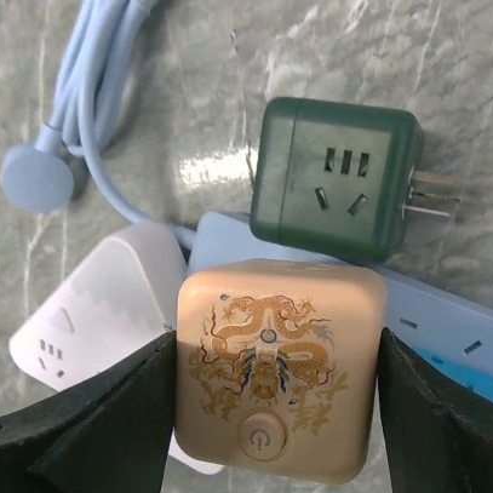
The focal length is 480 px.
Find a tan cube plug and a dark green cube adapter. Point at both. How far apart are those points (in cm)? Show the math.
Tan cube plug: at (279, 336), depth ≈ 12.7 cm
Dark green cube adapter: at (338, 162), depth ≈ 17.3 cm
Gap across the image ≈ 6.2 cm
Depth gap = 17.3 - 12.7 = 4.6 cm
Distance = √(gap across the image² + depth gap²) = √(6.2² + 4.6²) = 7.7 cm
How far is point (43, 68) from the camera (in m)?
0.278
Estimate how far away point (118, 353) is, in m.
0.246
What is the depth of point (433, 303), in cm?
20.2
